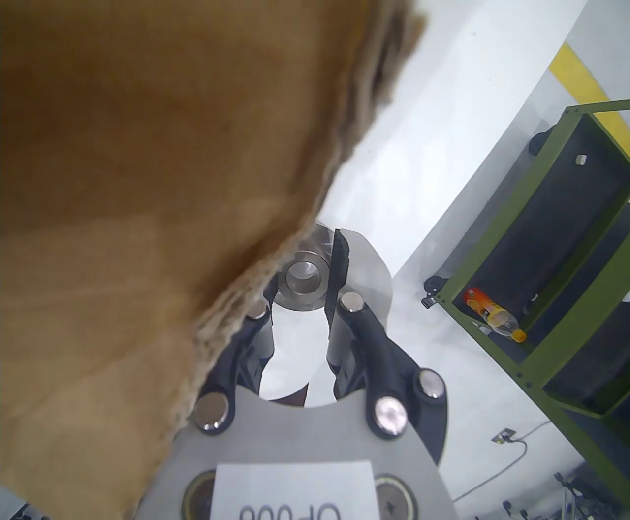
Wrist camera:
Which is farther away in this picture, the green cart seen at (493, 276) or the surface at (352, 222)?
the green cart seen at (493, 276)
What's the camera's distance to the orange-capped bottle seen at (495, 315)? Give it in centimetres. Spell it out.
sixty-five centimetres
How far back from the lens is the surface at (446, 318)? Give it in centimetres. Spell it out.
ninety-five centimetres
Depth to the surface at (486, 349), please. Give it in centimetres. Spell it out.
fifty-four centimetres
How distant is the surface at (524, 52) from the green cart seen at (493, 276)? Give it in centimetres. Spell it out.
seventy-nine centimetres
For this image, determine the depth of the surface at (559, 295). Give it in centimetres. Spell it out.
seventy-one centimetres
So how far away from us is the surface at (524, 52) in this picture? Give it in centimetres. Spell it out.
twelve centimetres
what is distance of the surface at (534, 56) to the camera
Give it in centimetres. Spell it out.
twelve centimetres
